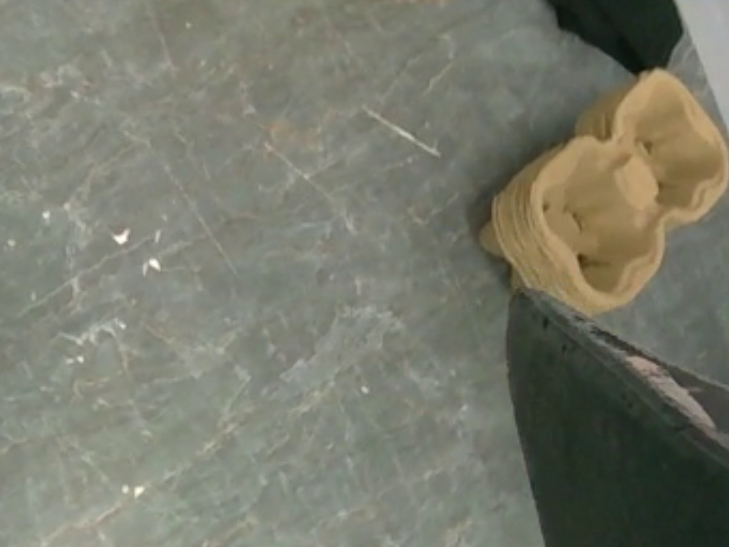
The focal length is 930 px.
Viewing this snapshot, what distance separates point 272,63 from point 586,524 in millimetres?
536

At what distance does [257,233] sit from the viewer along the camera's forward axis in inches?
23.01

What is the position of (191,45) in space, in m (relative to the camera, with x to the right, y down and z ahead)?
(-0.114, -0.149, 0.586)

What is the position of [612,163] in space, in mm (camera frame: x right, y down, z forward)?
(170, -78, 667)

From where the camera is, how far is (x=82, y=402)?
1.642ft

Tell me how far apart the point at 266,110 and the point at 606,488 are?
1.709ft

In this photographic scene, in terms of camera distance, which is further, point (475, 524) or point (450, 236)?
point (450, 236)

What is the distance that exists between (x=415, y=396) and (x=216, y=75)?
0.248 m

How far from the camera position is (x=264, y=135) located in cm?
60.3

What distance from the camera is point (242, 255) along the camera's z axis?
575 mm

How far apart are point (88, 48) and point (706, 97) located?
1.947ft

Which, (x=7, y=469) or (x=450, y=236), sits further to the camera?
(x=450, y=236)

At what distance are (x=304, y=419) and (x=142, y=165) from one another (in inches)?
7.27

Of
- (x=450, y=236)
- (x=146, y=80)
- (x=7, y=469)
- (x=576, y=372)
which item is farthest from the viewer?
(x=450, y=236)

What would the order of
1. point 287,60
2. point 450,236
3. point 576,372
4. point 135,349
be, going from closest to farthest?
point 576,372 → point 135,349 → point 287,60 → point 450,236

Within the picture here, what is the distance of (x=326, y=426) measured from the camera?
583 millimetres

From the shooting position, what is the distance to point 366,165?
644 millimetres

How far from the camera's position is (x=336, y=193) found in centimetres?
62.5

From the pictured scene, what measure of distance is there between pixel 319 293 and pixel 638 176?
24.6cm

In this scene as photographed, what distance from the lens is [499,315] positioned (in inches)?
26.78

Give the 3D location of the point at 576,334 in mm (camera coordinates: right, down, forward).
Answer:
(27, 7, 124)

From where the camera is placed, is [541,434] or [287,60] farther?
[287,60]

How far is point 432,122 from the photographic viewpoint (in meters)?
0.687
